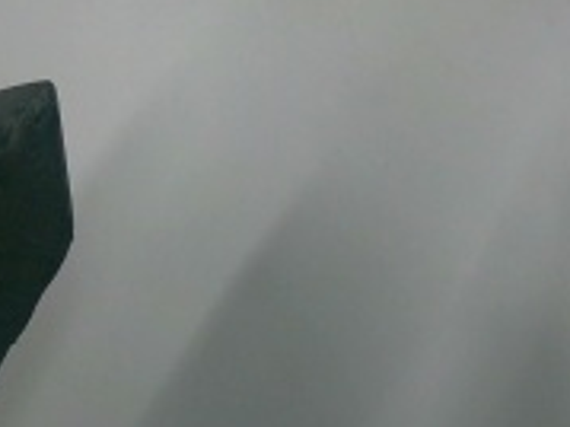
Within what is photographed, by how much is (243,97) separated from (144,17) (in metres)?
0.035

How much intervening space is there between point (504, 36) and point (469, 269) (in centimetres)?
5.3

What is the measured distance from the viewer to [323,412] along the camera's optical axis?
115mm

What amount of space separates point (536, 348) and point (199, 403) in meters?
0.057

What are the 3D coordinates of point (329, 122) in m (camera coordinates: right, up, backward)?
(0.009, 0.019, -0.139)

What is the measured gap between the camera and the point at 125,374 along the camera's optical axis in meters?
0.123

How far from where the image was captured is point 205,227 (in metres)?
0.133

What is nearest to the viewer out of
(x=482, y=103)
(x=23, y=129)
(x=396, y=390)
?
(x=23, y=129)

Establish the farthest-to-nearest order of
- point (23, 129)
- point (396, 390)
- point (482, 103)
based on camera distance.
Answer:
point (482, 103) → point (396, 390) → point (23, 129)

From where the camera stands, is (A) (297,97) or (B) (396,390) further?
(A) (297,97)

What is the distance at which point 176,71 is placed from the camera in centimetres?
15.0

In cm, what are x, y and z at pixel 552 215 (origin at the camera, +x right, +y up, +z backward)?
(4.8, 0.0, -12.4)

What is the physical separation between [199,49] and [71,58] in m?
0.030

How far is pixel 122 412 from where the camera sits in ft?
0.394

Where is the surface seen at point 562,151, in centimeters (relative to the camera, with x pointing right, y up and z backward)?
(5.2, 1.2, -12.9)

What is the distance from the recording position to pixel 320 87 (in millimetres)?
143

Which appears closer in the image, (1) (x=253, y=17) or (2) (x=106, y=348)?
(2) (x=106, y=348)

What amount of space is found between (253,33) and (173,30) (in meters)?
0.019

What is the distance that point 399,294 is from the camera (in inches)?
4.79

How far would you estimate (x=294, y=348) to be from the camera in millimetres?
121

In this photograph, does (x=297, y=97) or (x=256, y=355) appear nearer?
(x=256, y=355)

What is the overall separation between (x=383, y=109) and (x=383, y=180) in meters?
0.016

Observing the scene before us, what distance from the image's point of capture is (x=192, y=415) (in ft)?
0.388
